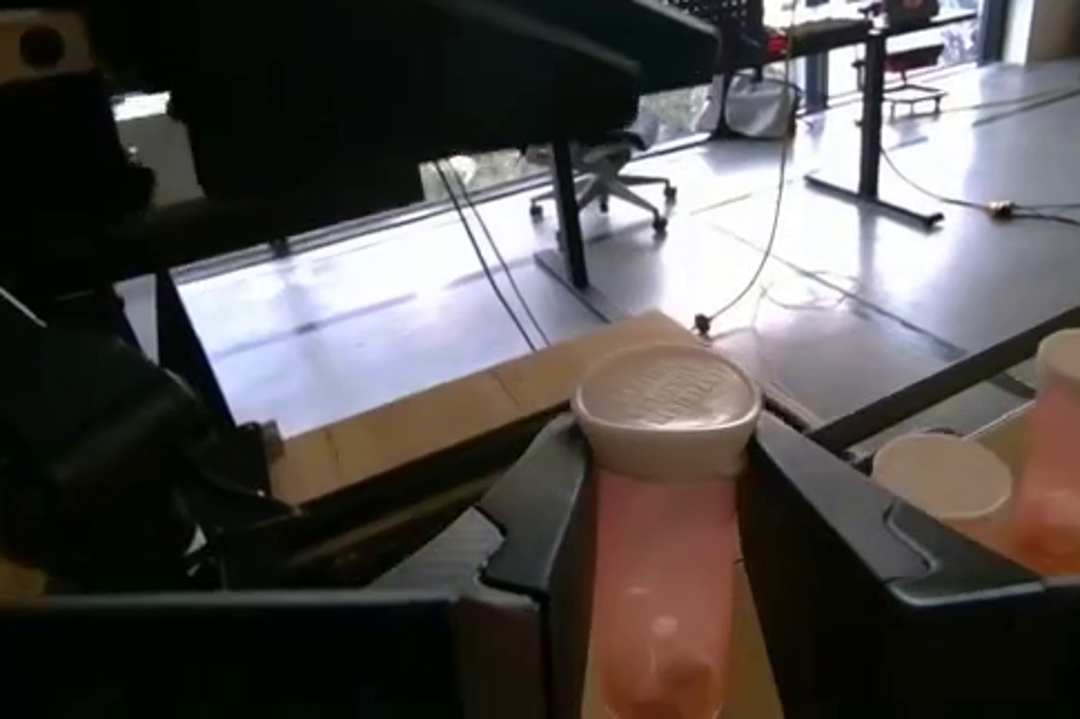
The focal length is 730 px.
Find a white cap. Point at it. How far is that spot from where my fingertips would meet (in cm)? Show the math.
Where the fingertips would meet: pixel (673, 443), depth ≈ 10.9 cm
White cap: pixel (664, 399), depth ≈ 9.9 cm
Forward = object depth - fingertip depth = 9.9 - 10.9 = -1.0 cm
Right of the fingertips ≈ -0.2 cm
Down from the fingertips ≈ -0.8 cm
Total distance = √(forward² + right² + down²) = √((-1.0)² + (-0.2)² + (-0.8)²) = 1.3 cm
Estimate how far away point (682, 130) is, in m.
3.71
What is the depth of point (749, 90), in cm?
367.3
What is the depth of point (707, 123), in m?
3.75
